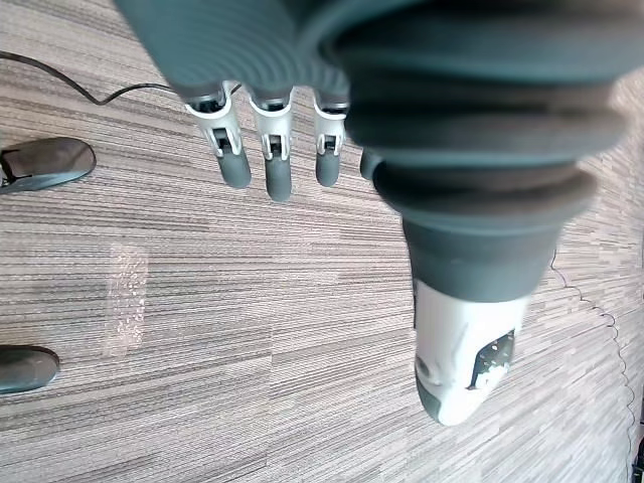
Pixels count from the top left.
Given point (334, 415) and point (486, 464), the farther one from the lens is point (486, 464).
